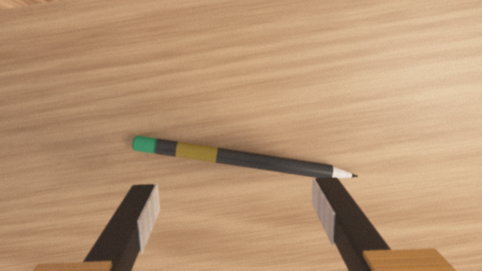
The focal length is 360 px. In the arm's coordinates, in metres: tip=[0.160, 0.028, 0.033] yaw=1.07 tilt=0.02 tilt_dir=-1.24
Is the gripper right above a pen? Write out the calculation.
Pen: pixel (237, 158)
Where the gripper would land: (235, 162)
Gap right in the picture: about 0.002 m
Gap up in the picture: about 0.005 m
Picture right, in the arm's axes = (cos(yaw), sin(yaw)) = (cos(1.07), sin(1.07)) = (0.480, 0.877)
Picture up, in the arm's axes = (-sin(yaw), cos(yaw)) = (-0.877, 0.480)
Move = gap right * picture right + gap up * picture up = 0.002 * (0.480, 0.877) + 0.005 * (-0.877, 0.480) = (-0.003, 0.004) m
Target = tip + move = (0.160, 0.028) + (-0.003, 0.004) = (0.157, 0.032) m
Length of the move = sqrt((-0.003)^2 + 0.004^2) = 0.005 m
Lined up (within 0.02 m)? 0.005 < 0.02, so yes
